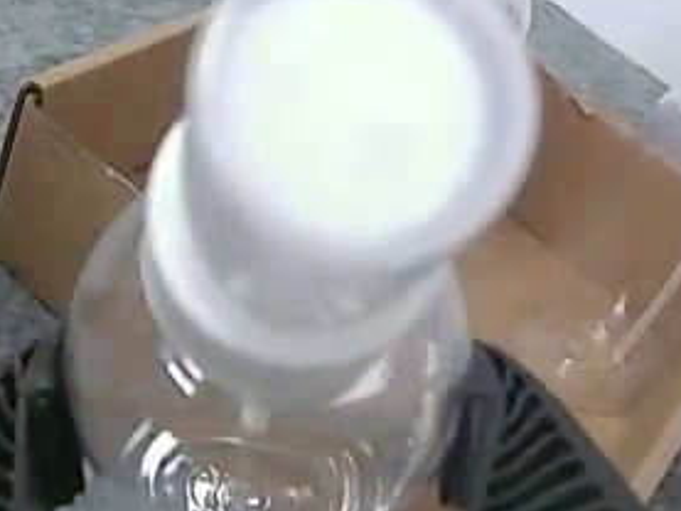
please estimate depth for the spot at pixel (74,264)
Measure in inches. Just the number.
9.7
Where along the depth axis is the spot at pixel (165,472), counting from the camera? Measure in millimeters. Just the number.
115
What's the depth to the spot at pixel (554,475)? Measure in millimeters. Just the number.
106
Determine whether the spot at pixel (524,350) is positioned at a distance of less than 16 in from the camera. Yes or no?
yes
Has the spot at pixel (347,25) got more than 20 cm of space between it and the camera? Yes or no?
no
